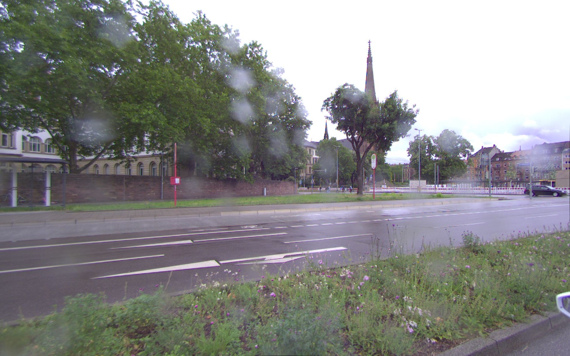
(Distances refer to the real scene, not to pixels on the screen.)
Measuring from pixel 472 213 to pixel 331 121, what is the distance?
1755 centimetres

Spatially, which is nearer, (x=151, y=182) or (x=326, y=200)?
(x=326, y=200)

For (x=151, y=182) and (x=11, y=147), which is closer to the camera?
(x=151, y=182)

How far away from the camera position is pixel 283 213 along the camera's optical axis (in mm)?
15773

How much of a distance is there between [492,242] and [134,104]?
75.6 ft

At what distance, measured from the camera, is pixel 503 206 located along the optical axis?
59.5ft

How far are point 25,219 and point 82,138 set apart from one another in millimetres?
17723

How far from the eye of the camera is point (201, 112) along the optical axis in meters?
27.4

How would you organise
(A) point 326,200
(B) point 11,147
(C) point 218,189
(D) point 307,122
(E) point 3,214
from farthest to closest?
1. (B) point 11,147
2. (D) point 307,122
3. (C) point 218,189
4. (A) point 326,200
5. (E) point 3,214

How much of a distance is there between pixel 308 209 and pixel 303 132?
25331mm

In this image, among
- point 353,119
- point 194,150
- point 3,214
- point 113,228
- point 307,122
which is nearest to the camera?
point 113,228

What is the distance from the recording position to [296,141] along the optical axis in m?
42.9

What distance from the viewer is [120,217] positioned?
12.9 meters

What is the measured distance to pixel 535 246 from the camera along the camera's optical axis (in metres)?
5.89

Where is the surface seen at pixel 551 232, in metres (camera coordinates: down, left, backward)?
(1.11, -5.89, -6.52)

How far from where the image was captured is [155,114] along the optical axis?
2234 centimetres

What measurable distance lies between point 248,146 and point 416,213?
28.2 meters

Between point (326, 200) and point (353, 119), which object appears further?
point (353, 119)

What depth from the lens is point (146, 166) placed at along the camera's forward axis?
4680 centimetres

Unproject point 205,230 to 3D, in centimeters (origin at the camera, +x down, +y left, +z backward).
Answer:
(165, 276, -989)

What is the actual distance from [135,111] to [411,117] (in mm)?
23729

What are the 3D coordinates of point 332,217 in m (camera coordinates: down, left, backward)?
(1.66, -2.08, -13.44)

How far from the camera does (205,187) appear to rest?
33.7 metres
